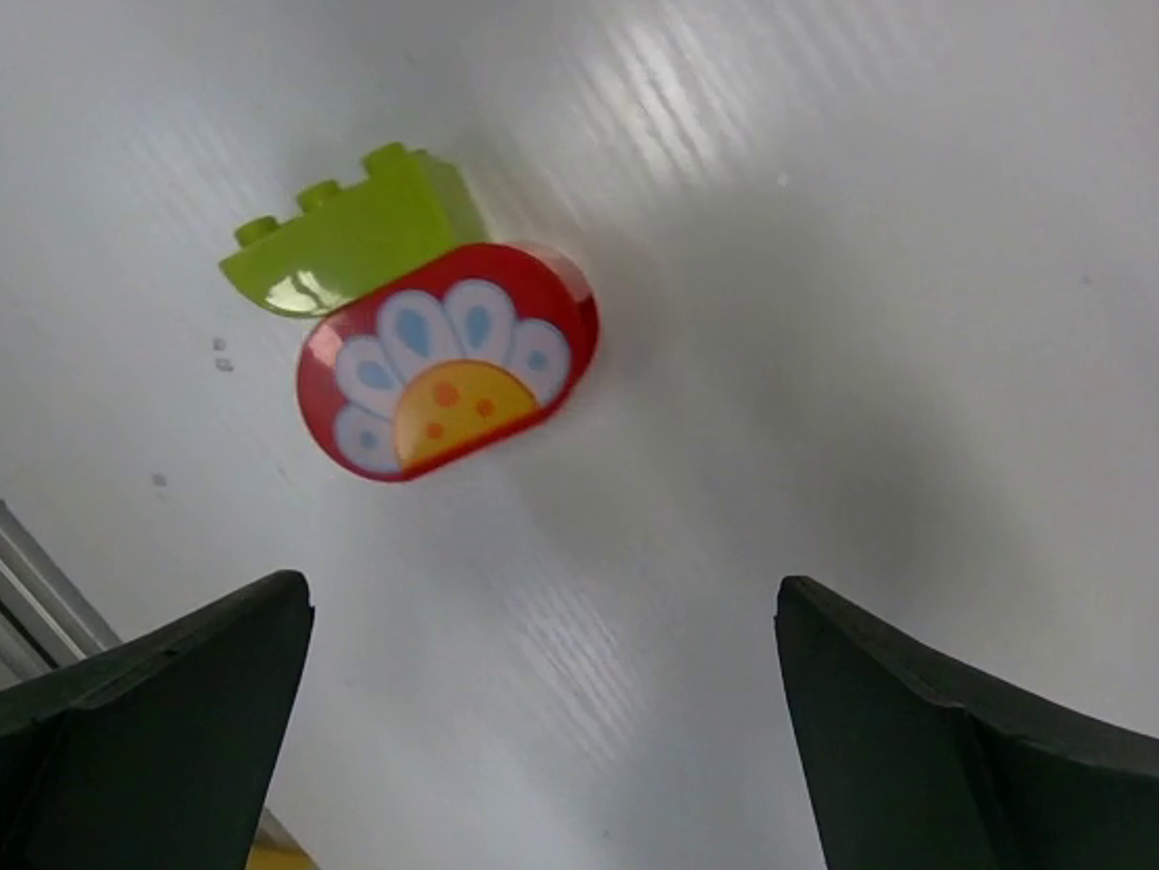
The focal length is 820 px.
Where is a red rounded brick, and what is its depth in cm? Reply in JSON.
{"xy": [451, 361], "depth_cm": 16.5}
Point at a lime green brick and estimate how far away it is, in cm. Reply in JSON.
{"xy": [349, 230], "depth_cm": 16.0}
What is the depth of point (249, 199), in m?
0.192
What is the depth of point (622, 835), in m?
0.233
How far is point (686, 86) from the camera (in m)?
0.172
